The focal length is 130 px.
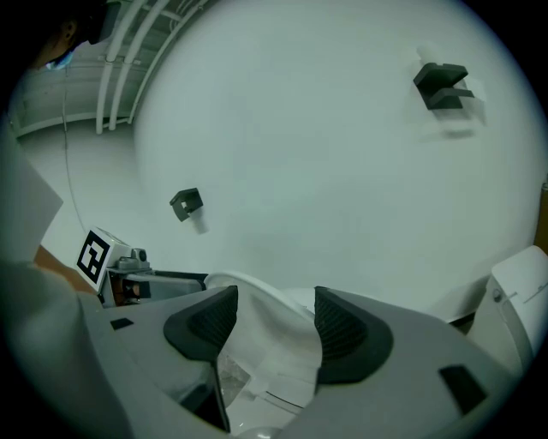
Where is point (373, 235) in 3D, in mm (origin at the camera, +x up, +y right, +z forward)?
(-47, 306, 339)

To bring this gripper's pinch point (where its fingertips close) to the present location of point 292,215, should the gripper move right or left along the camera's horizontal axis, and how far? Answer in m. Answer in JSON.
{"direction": "right", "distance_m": 0.069}

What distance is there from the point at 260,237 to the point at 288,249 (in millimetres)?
125

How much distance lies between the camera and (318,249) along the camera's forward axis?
1.429ft

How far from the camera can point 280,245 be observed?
503mm

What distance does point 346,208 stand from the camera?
0.356 meters

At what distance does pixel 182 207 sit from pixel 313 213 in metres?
0.617

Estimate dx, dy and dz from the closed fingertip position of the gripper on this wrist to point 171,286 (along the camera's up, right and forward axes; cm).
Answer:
(-2.4, -11.2, 1.0)

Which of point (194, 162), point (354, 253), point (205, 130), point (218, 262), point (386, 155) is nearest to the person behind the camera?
point (386, 155)

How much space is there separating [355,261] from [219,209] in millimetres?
612

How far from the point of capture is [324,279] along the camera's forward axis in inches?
18.26

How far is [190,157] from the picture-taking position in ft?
1.912

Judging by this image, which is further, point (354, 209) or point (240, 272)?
point (240, 272)

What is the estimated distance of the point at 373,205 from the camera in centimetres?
31.6

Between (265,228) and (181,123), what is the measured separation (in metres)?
0.782

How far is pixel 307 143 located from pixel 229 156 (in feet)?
1.028

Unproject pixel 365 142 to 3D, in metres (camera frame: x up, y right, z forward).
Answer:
(0.208, 0.245, 0.275)

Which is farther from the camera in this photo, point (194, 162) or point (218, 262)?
point (218, 262)

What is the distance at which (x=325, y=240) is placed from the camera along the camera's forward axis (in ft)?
1.362

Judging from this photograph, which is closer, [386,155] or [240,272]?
[386,155]

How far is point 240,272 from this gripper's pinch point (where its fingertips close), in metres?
0.650

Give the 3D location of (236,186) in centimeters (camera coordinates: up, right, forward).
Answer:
(13.6, -15.4, 50.5)

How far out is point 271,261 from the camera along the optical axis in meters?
0.548

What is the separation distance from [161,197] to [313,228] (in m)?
1.236

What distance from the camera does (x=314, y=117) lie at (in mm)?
308

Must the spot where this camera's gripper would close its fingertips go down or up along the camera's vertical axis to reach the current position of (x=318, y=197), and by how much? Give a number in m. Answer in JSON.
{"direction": "up", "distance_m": 0.122}

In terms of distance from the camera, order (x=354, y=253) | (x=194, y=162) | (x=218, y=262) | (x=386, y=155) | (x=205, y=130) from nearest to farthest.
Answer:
(x=386, y=155) → (x=354, y=253) → (x=205, y=130) → (x=194, y=162) → (x=218, y=262)
